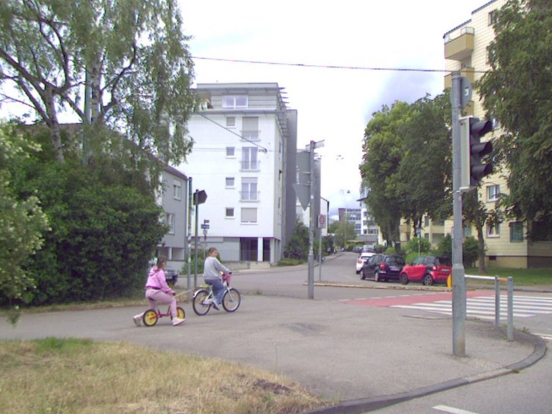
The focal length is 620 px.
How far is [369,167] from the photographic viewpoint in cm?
6531

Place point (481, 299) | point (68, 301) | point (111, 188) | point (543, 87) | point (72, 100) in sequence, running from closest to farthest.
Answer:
point (68, 301)
point (111, 188)
point (481, 299)
point (72, 100)
point (543, 87)

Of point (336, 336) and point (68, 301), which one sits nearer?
point (336, 336)

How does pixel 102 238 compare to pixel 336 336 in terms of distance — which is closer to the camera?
pixel 336 336

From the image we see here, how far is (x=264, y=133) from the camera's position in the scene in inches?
2362

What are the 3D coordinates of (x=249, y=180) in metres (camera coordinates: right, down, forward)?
(-2.62, -2.49, 59.83)

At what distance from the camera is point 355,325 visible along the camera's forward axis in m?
10.4

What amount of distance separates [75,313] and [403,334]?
6.75 meters

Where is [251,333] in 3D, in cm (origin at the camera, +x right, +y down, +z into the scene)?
(-38, 190, 955)

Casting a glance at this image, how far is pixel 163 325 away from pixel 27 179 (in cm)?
615

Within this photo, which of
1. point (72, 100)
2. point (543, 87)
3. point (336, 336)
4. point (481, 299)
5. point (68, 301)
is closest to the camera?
point (336, 336)

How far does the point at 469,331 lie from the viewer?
385 inches

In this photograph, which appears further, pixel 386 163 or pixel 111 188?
pixel 386 163

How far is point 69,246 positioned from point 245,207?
45.0 m

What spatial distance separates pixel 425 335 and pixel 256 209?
50.4m

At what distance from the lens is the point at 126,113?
1858 centimetres

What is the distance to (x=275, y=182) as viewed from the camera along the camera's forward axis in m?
60.4

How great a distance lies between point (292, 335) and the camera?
30.8 feet

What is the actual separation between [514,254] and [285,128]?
37042mm

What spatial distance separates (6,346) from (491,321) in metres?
8.13

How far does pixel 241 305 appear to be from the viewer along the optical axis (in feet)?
45.8

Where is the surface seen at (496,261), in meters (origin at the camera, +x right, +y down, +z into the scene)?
(16.54, 4.01, 46.80)

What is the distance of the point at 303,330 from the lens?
10.0 metres
